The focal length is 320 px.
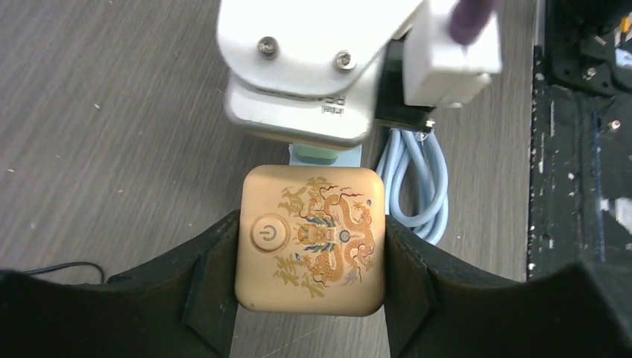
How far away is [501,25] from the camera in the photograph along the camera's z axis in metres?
0.33

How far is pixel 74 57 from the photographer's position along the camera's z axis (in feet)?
0.80

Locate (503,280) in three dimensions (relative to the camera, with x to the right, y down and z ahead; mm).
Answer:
(44, 23, 75)

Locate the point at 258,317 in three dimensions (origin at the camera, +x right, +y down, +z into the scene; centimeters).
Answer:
(-3.7, 8.8, 20.8)

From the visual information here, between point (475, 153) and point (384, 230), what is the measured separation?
0.19 meters

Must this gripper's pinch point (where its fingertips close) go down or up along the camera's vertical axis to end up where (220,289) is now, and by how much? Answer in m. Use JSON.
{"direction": "down", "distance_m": 0.019}

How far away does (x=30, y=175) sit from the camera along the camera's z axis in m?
0.21

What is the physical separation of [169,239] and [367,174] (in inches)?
6.12

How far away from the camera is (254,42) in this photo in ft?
0.27

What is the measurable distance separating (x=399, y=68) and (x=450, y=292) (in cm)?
5.5

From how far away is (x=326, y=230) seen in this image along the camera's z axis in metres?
0.12

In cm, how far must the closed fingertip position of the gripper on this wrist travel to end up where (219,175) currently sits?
10.9

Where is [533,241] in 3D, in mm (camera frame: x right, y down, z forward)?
(175, 48, 255)

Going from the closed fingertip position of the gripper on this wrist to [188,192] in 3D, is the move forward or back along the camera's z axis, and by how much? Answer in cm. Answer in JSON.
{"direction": "forward", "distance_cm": 7.6}

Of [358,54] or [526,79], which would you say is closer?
[358,54]

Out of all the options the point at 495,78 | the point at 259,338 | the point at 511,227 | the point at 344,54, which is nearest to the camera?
the point at 344,54

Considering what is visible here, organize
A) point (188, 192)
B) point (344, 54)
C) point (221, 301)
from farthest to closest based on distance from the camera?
point (188, 192) > point (221, 301) > point (344, 54)

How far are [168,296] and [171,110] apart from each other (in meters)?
0.20

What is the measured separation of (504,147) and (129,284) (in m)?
0.30

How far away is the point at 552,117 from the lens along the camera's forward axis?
11.70 inches

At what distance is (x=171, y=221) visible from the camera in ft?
0.71

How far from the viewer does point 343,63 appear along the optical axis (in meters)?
0.08

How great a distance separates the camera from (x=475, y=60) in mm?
66

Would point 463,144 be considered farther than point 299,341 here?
Yes

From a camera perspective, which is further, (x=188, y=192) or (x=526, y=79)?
(x=526, y=79)

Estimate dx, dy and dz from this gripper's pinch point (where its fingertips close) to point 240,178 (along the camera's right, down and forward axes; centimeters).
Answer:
(-5.2, -2.0, 8.5)

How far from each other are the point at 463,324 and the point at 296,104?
64mm
